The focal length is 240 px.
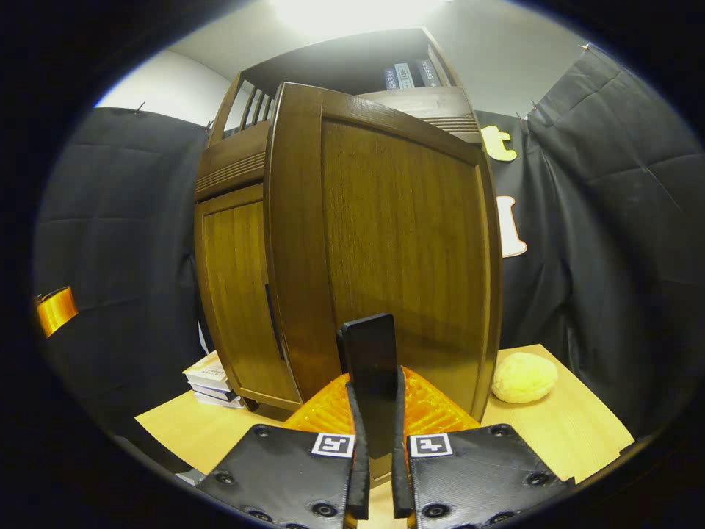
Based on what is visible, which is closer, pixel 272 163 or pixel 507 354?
pixel 272 163

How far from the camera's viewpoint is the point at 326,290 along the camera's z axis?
0.16 metres

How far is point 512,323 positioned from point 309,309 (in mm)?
1107

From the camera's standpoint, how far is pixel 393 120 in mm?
180

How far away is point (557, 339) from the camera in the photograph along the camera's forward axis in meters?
0.71

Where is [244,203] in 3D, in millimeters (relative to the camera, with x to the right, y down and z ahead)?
(-191, -121, 373)

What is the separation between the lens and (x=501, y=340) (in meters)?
0.92

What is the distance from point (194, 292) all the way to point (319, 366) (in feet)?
3.18

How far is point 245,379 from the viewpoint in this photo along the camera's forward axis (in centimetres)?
43.4

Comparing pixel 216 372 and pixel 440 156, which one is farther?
pixel 216 372

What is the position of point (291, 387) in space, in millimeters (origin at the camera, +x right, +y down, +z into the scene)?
(-125, 266, 390)

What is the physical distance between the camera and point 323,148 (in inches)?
6.05

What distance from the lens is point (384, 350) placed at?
13.1 centimetres

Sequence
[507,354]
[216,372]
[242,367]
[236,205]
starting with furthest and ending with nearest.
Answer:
[507,354], [216,372], [242,367], [236,205]

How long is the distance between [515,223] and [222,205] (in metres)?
1.08

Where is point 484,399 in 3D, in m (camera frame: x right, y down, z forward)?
(0.212, 0.258, 0.289)

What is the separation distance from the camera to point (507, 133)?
0.87 metres

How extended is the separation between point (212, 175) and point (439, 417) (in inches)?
20.92

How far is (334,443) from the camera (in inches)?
2.40

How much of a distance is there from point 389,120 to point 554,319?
1134 mm

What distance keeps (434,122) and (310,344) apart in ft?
1.16

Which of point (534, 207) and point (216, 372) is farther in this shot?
point (534, 207)

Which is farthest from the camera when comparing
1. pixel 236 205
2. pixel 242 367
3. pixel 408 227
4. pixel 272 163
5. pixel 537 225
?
pixel 537 225
